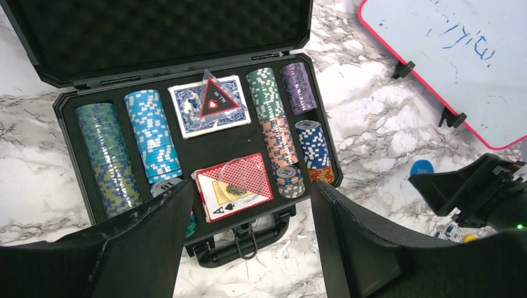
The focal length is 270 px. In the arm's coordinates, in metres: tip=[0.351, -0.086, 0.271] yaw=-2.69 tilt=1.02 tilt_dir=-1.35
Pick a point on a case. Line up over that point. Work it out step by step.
Case: at (117, 48)
Going straight down, the gripper lands at: (202, 183)
Offset right in the picture: about -0.100 m
Offset up in the picture: about 0.155 m
Picture right, in the arm's axes = (cos(yaw), sin(yaw)) = (cos(-2.69), sin(-2.69)) = (-0.900, -0.436)
Picture up, in the arm's axes = (-sin(yaw), cos(yaw)) = (0.436, -0.900)
Move = offset right * picture right + offset up * picture up = -0.100 * (-0.900, -0.436) + 0.155 * (0.436, -0.900) = (0.158, -0.096) m
Target = tip + move = (0.351, -0.086) + (0.158, -0.096) = (0.509, -0.182) m
Distance to move = sqrt(0.158^2 + (-0.096)^2) = 0.185 m
Lined up before moving (within 0.02 m)? 0.185 >= 0.02, so no
